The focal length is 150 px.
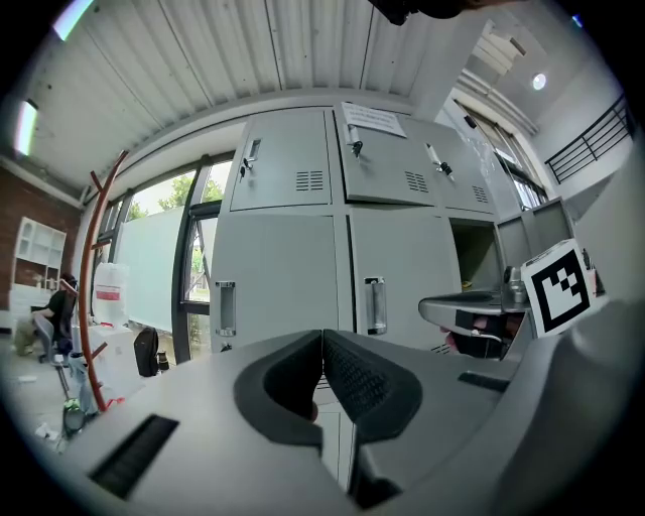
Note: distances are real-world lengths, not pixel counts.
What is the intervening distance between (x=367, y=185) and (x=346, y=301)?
10.45 inches

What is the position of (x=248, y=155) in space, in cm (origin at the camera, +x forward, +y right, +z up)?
(39.1, -22.2, 30.5)

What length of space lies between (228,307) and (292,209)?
256 mm

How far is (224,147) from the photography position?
1.254 meters

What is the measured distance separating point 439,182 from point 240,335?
0.649 metres

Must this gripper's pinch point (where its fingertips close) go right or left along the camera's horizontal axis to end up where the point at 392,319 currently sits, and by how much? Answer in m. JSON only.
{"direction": "right", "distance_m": 0.133}

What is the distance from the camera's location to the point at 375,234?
307 millimetres

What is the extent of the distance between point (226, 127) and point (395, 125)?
1.493 m

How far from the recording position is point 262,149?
396 mm

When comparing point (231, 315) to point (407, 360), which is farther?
point (231, 315)

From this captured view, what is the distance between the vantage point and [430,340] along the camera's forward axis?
0.900ft

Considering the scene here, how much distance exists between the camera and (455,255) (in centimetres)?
32.1

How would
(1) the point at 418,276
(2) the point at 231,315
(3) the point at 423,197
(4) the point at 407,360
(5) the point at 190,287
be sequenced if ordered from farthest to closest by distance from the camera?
1. (5) the point at 190,287
2. (3) the point at 423,197
3. (1) the point at 418,276
4. (2) the point at 231,315
5. (4) the point at 407,360

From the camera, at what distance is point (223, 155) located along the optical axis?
1.338m

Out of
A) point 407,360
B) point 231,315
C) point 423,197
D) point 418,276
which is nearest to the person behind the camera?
point 407,360

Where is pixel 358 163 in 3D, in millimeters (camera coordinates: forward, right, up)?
(341, 92, 229)

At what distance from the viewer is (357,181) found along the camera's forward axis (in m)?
0.329

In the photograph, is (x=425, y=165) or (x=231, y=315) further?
(x=425, y=165)

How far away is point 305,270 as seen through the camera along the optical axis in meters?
0.307

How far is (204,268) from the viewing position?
1.274 meters

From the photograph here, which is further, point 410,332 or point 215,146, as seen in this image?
point 215,146

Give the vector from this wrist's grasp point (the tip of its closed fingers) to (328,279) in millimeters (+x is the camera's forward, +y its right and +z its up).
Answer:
(200, 6, 4)

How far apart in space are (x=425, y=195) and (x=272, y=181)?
0.413 meters

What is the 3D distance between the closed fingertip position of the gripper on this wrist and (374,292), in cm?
19.5

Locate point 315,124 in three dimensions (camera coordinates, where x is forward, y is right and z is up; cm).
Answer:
(41.8, -1.8, 44.0)

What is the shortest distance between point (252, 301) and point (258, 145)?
459mm

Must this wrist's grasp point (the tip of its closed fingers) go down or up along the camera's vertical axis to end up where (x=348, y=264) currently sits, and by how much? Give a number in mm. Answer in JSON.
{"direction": "up", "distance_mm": 35}
